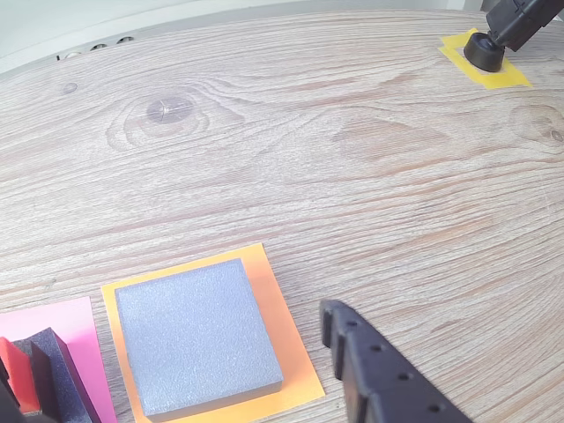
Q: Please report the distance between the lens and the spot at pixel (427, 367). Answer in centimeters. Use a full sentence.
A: The spot at pixel (427, 367) is at a depth of 23.6 cm.
